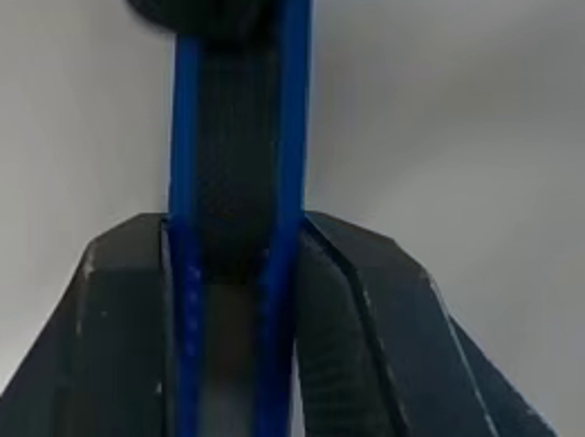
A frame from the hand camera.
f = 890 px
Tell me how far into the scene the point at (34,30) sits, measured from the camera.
roughly 120 mm
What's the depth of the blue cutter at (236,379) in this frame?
roughly 93 mm
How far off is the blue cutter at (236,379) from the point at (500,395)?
roughly 32 mm
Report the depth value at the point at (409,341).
roughly 72 mm
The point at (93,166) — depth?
roughly 118 mm
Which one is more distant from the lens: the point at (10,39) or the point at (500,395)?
the point at (10,39)
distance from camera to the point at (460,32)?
roughly 122 mm
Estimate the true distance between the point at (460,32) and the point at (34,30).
roughly 58 mm
